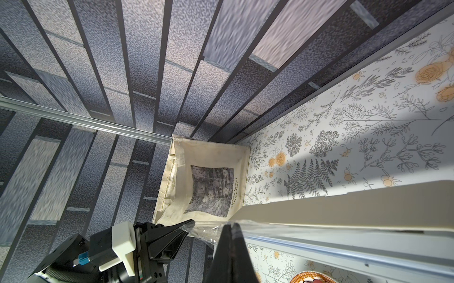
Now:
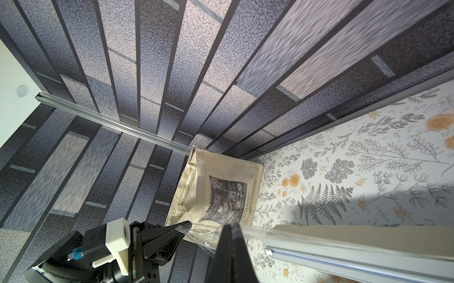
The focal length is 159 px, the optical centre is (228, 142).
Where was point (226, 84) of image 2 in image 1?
[192, 60]
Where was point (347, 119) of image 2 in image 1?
[331, 85]
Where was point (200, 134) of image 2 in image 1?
[180, 122]
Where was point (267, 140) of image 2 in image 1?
[251, 120]
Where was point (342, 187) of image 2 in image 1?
[327, 161]
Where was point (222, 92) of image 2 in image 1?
[191, 71]
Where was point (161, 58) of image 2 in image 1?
[111, 37]
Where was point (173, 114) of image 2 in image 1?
[146, 104]
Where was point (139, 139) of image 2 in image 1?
[117, 136]
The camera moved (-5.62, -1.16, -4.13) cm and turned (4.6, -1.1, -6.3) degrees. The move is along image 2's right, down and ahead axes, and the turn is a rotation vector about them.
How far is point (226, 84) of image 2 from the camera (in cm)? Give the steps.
In image 1: (192, 60)
Lens distortion: small, but non-square pixels can throw off triangulation
Depth by eye ≈ 46.2 cm
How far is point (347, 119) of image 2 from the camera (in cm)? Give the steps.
In image 1: (331, 85)
Lens distortion: small
With the camera's turn undone = (331, 85) rotated by (-4.6, 1.1, 6.3) degrees = (338, 110)
Parallax in x = 338 - 347 = -9 px, too small to triangulate
Depth by eye ≈ 45.2 cm
